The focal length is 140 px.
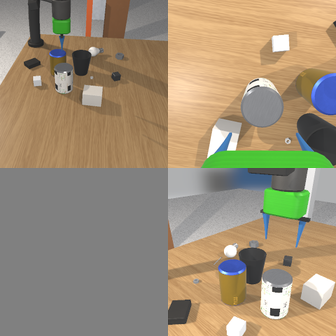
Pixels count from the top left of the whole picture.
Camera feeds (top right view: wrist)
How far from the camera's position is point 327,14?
0.313 m

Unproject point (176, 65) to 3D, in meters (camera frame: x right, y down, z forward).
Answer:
(-0.175, -0.044, 0.346)

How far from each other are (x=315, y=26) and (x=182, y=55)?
0.310 m

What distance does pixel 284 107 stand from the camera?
35.5 centimetres

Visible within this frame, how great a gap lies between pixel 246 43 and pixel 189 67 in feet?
0.472

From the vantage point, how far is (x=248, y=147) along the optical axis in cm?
37.9

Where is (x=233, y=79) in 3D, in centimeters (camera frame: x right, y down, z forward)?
(-4.3, -1.2, 34.7)

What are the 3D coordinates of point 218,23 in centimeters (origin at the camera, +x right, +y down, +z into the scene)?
(-7.4, -13.4, 32.5)

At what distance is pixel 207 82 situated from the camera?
35.1cm

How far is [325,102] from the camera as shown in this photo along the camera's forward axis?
0.777 feet

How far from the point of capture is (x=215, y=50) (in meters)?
0.336

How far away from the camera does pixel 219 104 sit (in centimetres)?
36.0

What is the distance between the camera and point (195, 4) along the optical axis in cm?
32.0

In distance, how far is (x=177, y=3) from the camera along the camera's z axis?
32.1 centimetres
